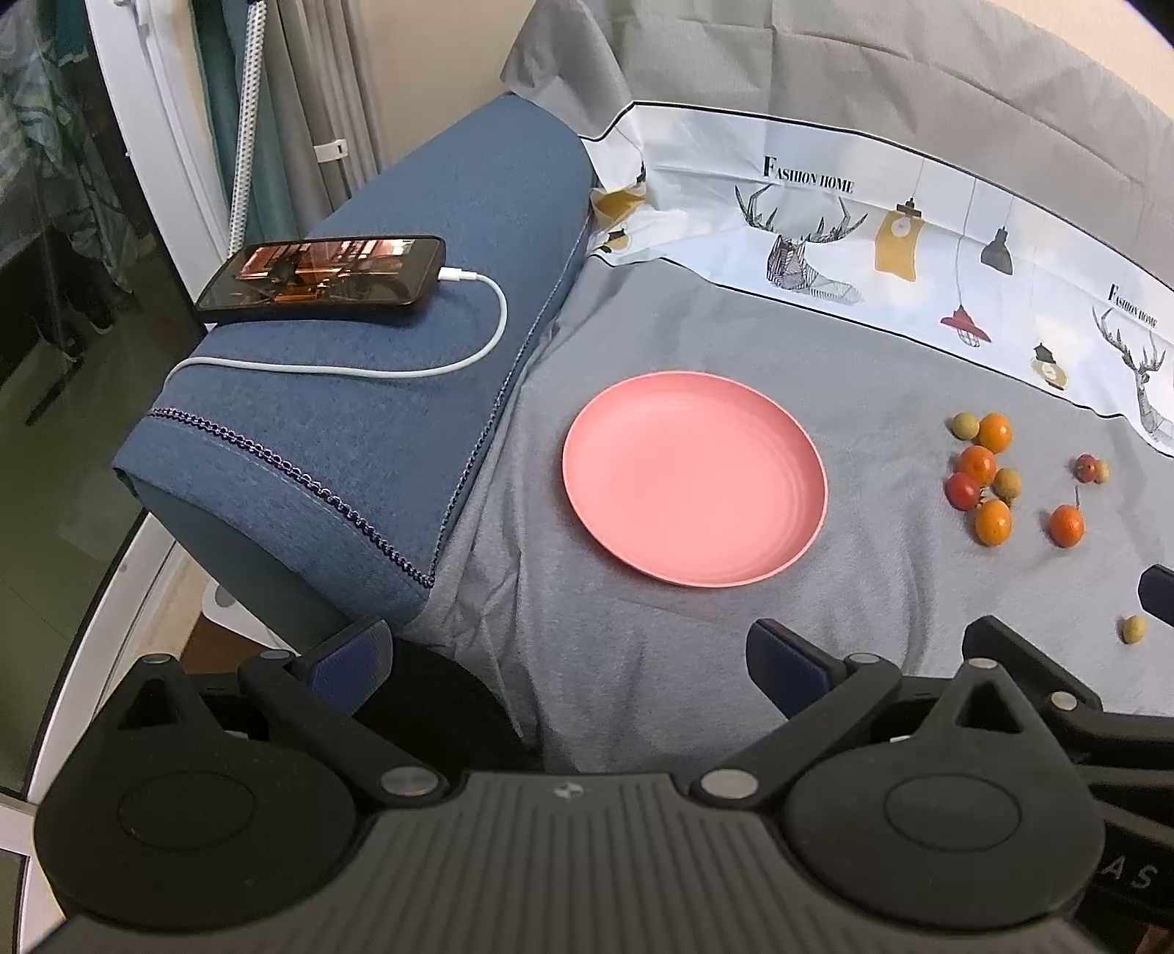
In a camera frame with z pointing forward, is the z-offset from the yellow fruit near x=963, y=425 to the phone near x=360, y=279 negative or positive?
[A] positive
[B] negative
Answer:
[B]
Someone ordered these by distance from the lens, farthest first: the yellow fruit near x=963, y=425, then the phone near x=360, y=279. Is that correct or wrong?
[A] correct
[B] wrong
Answer:
[A]
If the photo were rotated 180 degrees, which side would the yellow fruit near x=963, y=425 end up on, right or left?
[A] right
[B] left
Answer:
[B]
Turn the image a quarter turn counterclockwise. Which of the yellow fruit near x=963, y=425 or the phone near x=360, y=279 would then be further right?
[A] the phone
[B] the yellow fruit
Answer:
[B]
If the yellow fruit near x=963, y=425 were pushed toward the left edge of the photo, would it get horizontally farther from the phone near x=360, y=279?
[A] yes
[B] no
Answer:
[B]
